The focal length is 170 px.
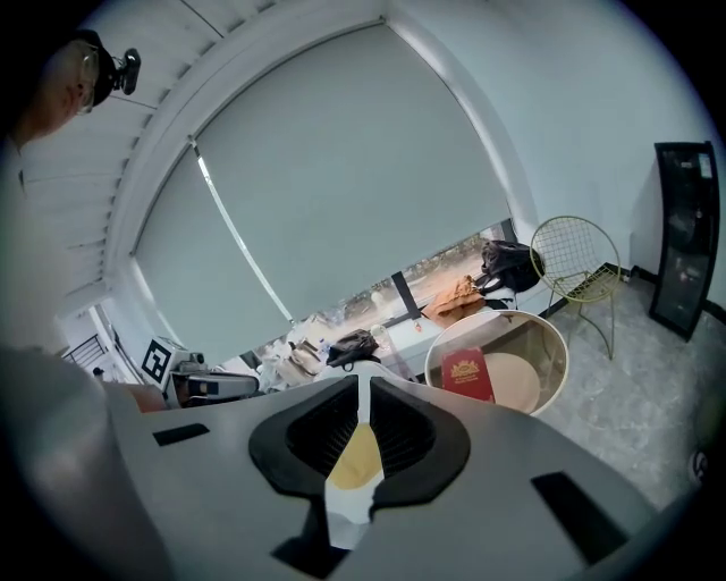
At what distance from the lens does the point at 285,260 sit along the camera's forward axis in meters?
1.04

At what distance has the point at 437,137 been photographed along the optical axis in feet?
2.59

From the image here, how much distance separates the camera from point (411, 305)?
1161mm

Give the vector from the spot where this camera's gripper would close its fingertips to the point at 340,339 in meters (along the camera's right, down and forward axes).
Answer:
(-0.191, 0.306, 1.051)

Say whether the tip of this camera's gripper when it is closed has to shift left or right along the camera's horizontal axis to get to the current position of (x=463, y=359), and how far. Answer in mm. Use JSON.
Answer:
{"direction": "right", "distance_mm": 377}

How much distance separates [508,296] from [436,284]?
22.74 inches

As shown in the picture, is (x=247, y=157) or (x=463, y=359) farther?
(x=247, y=157)

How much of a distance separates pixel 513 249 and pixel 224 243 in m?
1.90

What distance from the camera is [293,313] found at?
116.0 cm

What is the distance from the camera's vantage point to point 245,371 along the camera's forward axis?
1404mm

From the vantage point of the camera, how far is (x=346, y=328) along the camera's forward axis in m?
1.51

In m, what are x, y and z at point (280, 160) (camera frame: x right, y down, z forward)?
(-0.550, -0.793, 0.849)

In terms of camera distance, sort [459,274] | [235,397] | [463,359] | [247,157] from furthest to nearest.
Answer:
[459,274] → [247,157] → [463,359] → [235,397]

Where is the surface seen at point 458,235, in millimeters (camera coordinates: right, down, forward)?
(553, -327, 969)

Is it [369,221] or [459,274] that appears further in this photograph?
[459,274]

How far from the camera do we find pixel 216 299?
3.723ft

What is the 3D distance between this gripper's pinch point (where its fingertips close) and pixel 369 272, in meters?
0.96

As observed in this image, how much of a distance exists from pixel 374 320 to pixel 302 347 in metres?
0.61

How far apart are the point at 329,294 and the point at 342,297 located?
85 millimetres

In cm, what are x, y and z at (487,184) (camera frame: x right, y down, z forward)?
(74.3, -65.6, 85.9)

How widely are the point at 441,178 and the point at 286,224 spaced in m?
0.98

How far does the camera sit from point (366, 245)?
1007mm

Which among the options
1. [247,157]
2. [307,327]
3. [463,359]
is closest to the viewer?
[463,359]

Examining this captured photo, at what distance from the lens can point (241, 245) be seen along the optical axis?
1015 mm

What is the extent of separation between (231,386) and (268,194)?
1131mm

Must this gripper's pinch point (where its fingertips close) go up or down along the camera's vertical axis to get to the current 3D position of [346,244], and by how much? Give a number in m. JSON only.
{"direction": "up", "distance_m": 0.316}

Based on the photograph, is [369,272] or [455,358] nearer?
[455,358]
